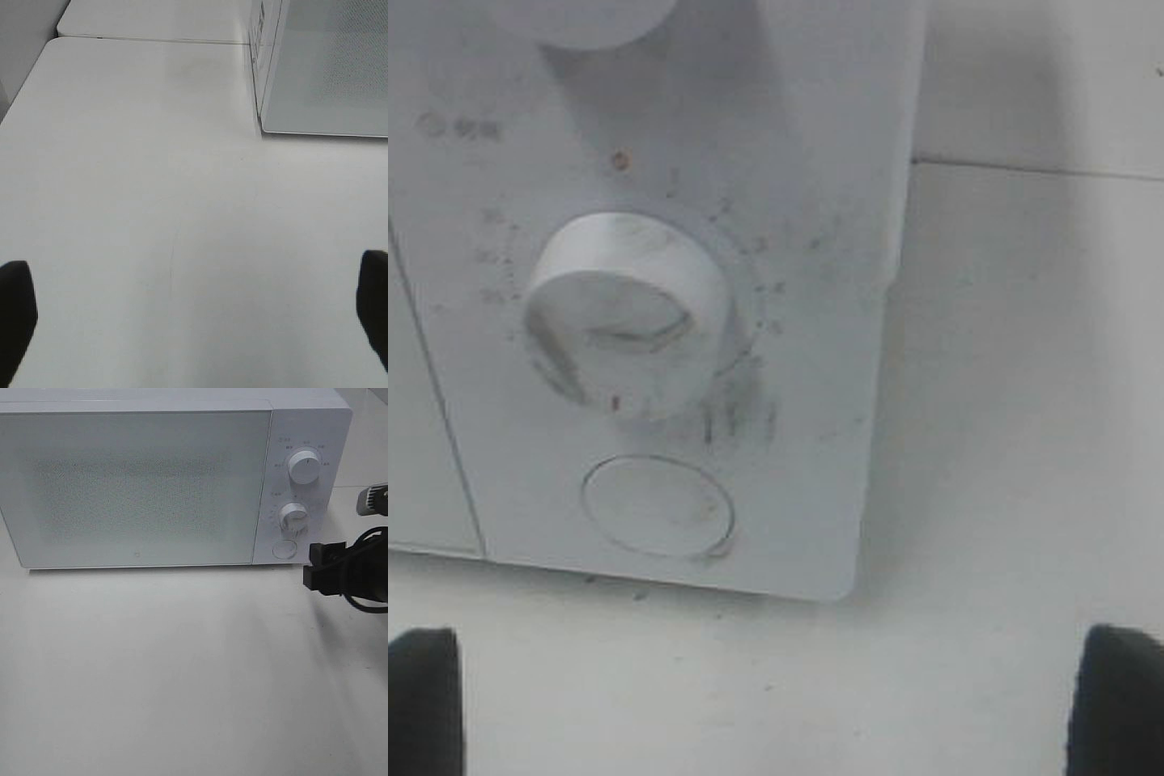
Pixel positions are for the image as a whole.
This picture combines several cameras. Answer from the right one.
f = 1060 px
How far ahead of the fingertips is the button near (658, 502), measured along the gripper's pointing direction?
About 12.1 centimeters, forward only.

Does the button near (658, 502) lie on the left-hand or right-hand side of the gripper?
Easy: left.

